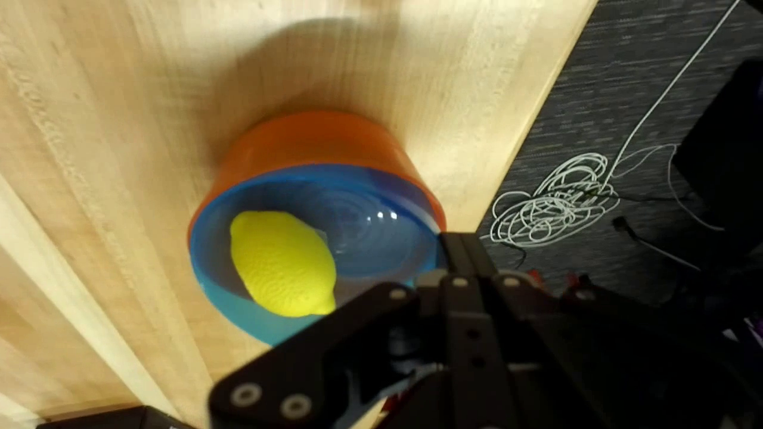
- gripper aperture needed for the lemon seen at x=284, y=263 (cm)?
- 4.3 centimeters
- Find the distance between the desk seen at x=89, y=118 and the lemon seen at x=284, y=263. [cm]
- 10.9 centimeters
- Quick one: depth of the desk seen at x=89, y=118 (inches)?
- 7.6 inches
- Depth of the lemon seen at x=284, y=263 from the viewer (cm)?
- 18.3 centimeters
